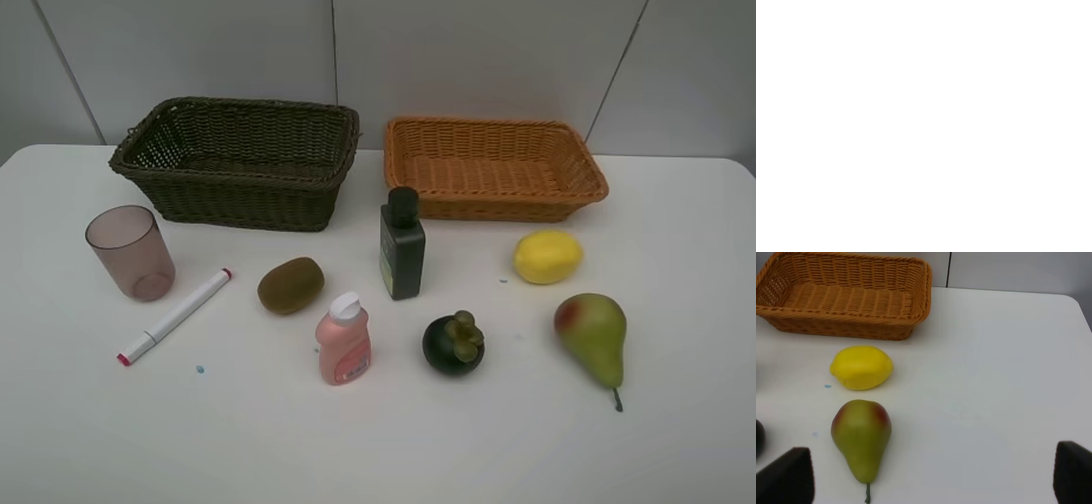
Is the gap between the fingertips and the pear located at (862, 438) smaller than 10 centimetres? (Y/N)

N.

